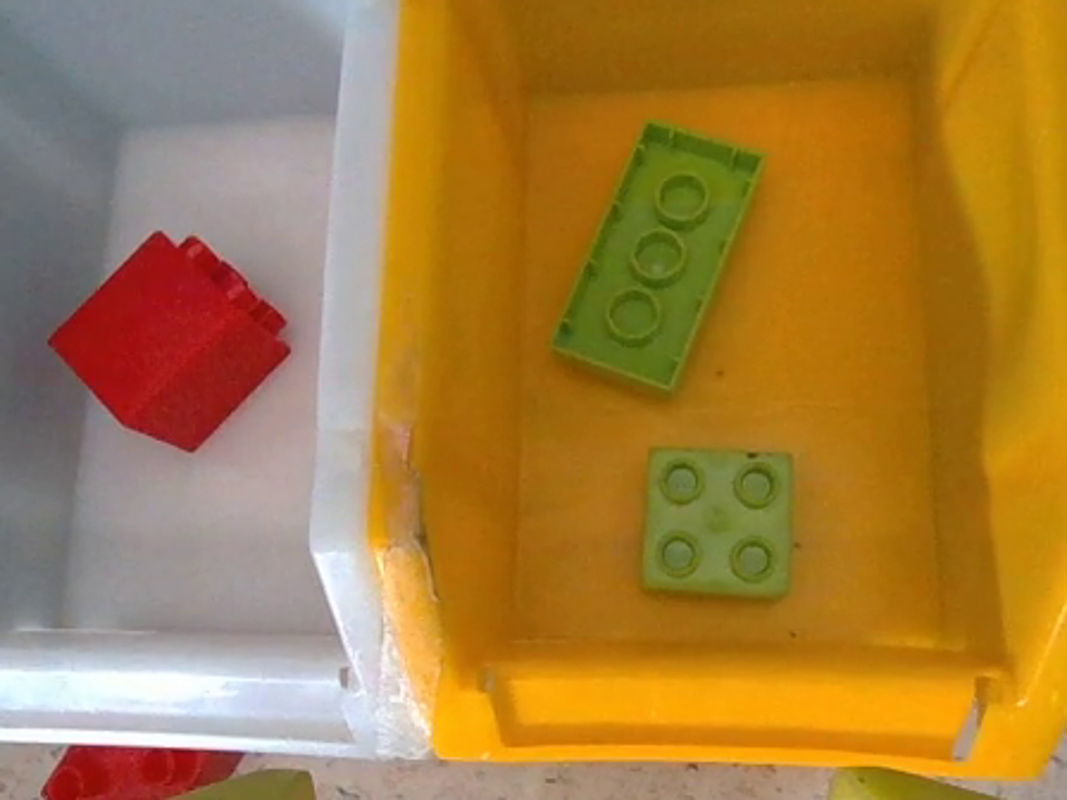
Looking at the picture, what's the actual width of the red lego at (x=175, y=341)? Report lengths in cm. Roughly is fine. 4 cm
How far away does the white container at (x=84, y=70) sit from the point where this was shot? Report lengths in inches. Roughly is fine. 9 in
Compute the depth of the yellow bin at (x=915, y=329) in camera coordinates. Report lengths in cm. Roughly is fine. 22 cm
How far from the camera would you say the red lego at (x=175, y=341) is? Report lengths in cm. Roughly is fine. 22 cm
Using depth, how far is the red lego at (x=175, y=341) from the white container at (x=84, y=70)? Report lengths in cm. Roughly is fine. 8 cm
